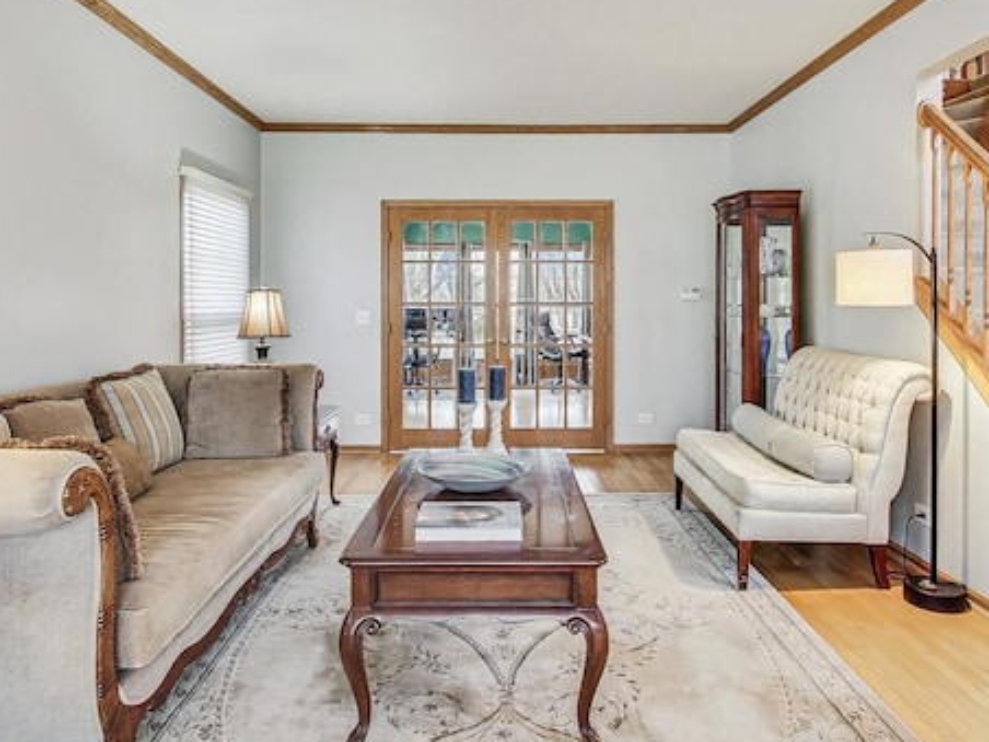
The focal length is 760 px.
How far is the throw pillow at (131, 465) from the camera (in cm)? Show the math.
Edge pixels: (112, 438), (140, 496)
Physical size ≈ 24.6 cm
Size in the image = √((140 - 112)² + (496 - 438)²) = 64 px
Depth = focal length · physical size / size in the image = 760 · 24.6 / 64 = 292.1 cm
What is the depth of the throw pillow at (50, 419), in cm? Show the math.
Edge pixels: (7, 418), (93, 420)
Physical size ≈ 30.9 cm
Size in the image = √((93 - 7)² + (420 - 418)²) = 86 px
Depth = focal length · physical size / size in the image = 760 · 30.9 / 86 = 273.1 cm
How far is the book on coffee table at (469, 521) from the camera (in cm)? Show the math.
Edge pixels: (415, 521), (523, 521)
Physical size ≈ 32.0 cm
Size in the image = 523 - 415 = 108 px
Depth = focal length · physical size / size in the image = 760 · 32.0 / 108 = 225.2 cm
